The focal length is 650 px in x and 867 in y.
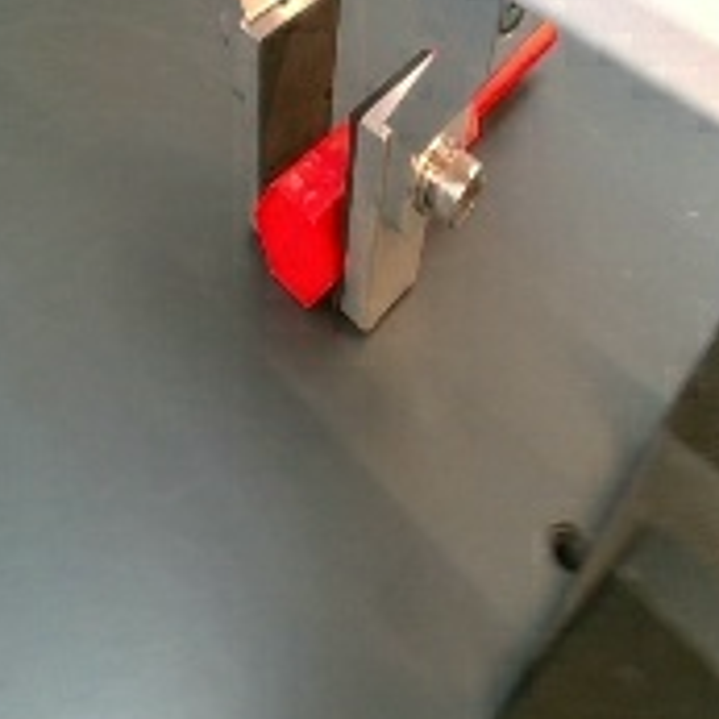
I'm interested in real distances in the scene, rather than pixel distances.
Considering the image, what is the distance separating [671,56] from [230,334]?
0.096 meters

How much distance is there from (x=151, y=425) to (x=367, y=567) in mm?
47

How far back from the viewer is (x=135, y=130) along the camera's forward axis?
0.167 m

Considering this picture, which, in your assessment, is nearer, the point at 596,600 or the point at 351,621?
the point at 596,600

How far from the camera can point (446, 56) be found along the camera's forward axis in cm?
10.5

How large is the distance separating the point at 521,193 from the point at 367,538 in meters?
0.085

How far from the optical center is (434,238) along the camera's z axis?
160 mm

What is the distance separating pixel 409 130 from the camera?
120 millimetres

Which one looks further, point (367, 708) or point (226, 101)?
point (226, 101)

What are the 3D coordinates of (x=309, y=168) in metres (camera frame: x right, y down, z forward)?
(-0.012, -0.034, 0.153)

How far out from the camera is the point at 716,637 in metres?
0.068

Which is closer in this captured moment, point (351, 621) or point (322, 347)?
point (351, 621)

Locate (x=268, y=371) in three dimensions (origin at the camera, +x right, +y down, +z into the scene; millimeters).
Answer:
(-19, 2, 136)

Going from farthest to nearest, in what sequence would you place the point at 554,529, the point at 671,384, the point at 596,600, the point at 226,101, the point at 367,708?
the point at 226,101
the point at 671,384
the point at 554,529
the point at 367,708
the point at 596,600

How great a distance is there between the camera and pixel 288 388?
13.5 centimetres

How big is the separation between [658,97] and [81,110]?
6.42 inches

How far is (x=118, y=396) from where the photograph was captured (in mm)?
128

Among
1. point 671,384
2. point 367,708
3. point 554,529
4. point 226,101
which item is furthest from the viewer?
point 226,101

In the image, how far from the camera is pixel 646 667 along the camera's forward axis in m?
0.074

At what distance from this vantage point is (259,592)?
114 millimetres

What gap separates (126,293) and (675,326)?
12.4 cm

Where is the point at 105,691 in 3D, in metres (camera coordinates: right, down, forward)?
(-0.042, 0.041, 0.102)

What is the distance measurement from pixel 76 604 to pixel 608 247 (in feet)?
0.440
